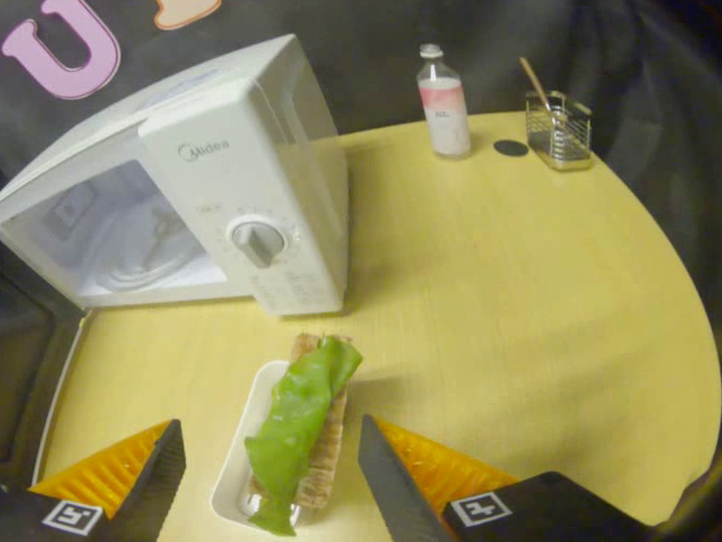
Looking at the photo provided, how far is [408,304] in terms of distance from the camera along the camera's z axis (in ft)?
1.06

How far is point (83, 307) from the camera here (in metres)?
0.36

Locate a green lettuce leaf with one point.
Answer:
(300, 416)

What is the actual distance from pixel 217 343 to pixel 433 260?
0.796ft

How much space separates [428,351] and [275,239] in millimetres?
165

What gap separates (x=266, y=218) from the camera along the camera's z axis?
0.23 meters

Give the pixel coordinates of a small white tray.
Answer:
(237, 461)

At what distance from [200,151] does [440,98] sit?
1.110 feet

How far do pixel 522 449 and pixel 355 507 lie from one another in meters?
0.14

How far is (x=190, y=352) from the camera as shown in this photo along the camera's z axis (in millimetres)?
324

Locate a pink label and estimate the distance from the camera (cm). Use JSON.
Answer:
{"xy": [443, 101], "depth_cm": 39.5}

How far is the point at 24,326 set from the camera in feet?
0.85

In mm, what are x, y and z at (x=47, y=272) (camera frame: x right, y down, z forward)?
(-378, -3, 298)

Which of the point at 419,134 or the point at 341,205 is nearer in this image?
the point at 341,205

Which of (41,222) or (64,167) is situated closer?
(64,167)

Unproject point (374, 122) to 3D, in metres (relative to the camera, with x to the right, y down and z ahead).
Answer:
(0.037, -0.288, 0.554)

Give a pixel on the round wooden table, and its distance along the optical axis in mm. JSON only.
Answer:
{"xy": [526, 317], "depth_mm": 291}

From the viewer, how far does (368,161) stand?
0.50 meters

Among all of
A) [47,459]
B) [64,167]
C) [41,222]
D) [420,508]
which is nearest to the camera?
[420,508]

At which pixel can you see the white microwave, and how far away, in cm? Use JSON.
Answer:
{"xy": [223, 200], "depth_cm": 21.8}

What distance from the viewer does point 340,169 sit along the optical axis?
40.8 centimetres

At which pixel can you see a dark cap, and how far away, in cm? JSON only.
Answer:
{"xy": [508, 147], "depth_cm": 46.8}

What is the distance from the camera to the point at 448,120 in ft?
1.36
